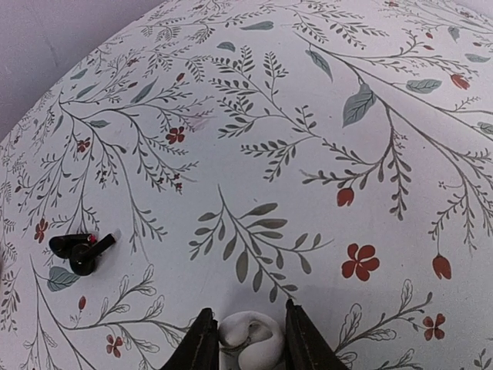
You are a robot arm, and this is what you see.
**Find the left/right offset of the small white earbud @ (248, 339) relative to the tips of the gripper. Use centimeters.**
0.1 cm to the left

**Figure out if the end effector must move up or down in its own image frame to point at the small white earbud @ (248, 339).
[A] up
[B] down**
B

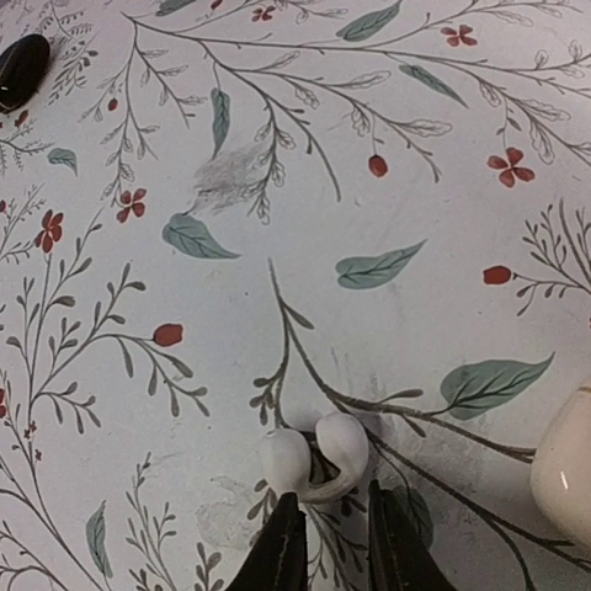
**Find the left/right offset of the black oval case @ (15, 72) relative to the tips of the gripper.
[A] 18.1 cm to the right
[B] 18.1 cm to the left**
B

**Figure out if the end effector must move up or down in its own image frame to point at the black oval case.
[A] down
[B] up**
B

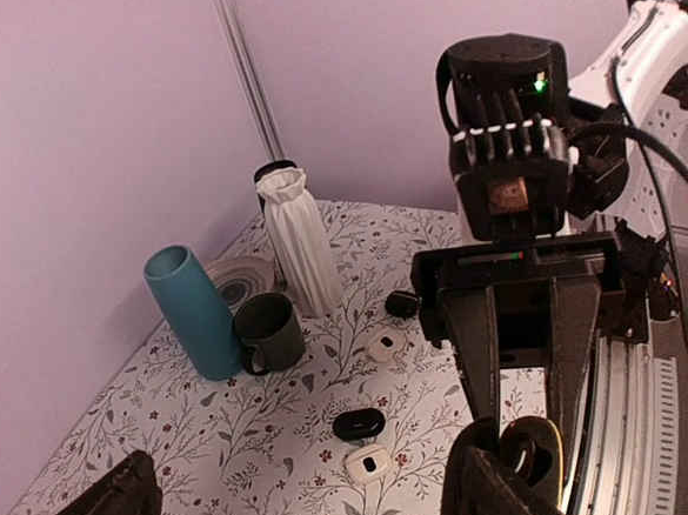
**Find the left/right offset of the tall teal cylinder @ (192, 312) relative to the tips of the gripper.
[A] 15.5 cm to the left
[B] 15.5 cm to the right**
A

